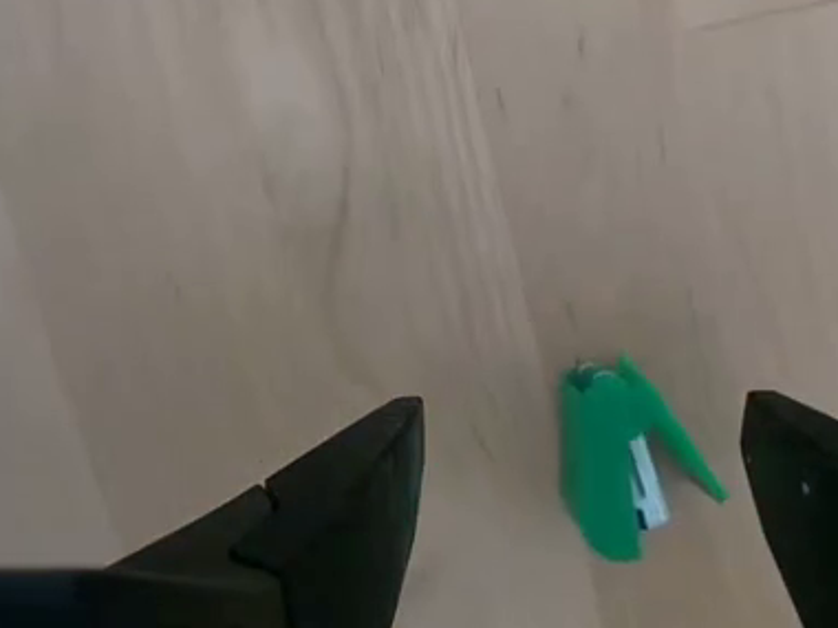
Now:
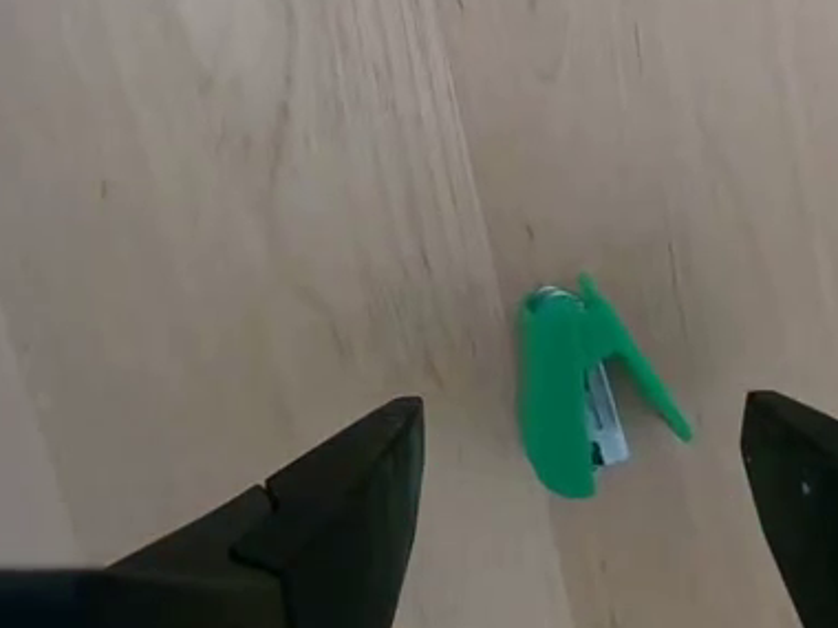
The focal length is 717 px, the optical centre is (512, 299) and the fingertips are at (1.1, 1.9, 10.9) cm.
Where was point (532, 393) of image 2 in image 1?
[584, 467]
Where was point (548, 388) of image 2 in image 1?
[594, 460]
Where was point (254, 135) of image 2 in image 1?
[316, 228]
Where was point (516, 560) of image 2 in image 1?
[562, 621]
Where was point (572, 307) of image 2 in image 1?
[615, 385]
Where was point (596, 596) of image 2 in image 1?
out of view
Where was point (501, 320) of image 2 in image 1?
[546, 397]
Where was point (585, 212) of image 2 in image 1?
[619, 294]
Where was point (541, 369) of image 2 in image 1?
[593, 445]
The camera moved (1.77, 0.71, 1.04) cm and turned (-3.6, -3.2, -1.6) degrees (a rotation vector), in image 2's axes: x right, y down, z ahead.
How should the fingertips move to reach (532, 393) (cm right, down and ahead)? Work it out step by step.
Same point in image 1: (584, 467)
Lens distortion: small
With the camera's turn undone = (584, 467) rotated by (3.6, 3.2, 1.6) degrees = (619, 424)
Parallax in x = 619 - 532 = 87 px
Pixels from centre = 619 - 512 = 107 px
Depth = (focal length * move right - pixels from centre * move ahead) / parallax = (717 * 1.77 - 107 * 1.04) / 87 = (1269.09 - 111.28) / 87 = 1157.81 / 87 = 13.3 cm
Right of the camera = (x - centre x) * depth / focal length = (532 - 512) * 13.3 / 717 = 0.4 cm
Down from the camera = (y - centre y) * depth / focal length = (393 - 299) * 13.3 / 717 = 1.7 cm
Offset = (right, down, depth) - fingertips = (0.4, 1.7, 13.3) - (1.1, 1.9, 10.9) = (-0.7, -0.2, 2.4) cm
If I closed now, would that point be between the fingertips? no
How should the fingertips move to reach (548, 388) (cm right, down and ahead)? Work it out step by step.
Same point in image 1: (594, 460)
Lens distortion: small
With the camera's turn undone = (594, 460) rotated by (3.6, 3.2, 1.6) degrees = (630, 417)
Parallax in x = 630 - 548 = 82 px
Pixels from centre = 630 - 512 = 118 px
Depth = (focal length * move right - pixels from centre * move ahead) / parallax = (717 * 1.77 - 118 * 1.04) / 82 = (1269.09 - 122.72) / 82 = 1146.37 / 82 = 14.0 cm
Right of the camera = (x - centre x) * depth / focal length = (548 - 512) * 14.0 / 717 = 0.7 cm
Down from the camera = (y - centre y) * depth / focal length = (388 - 299) * 14.0 / 717 = 1.7 cm
Offset = (right, down, depth) - fingertips = (0.7, 1.7, 14.0) - (1.1, 1.9, 10.9) = (-0.4, -0.2, 3.1) cm
If I closed now, would that point be between the fingertips? no
